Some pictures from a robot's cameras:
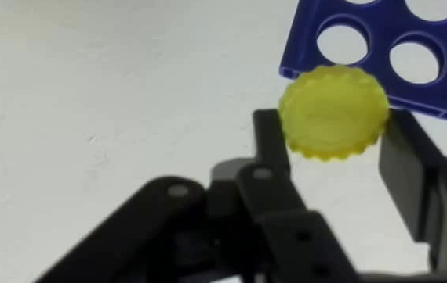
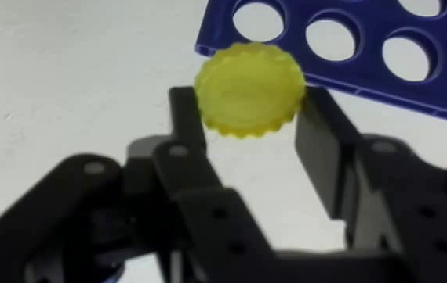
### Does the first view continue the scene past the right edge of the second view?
no

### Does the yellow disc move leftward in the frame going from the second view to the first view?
no

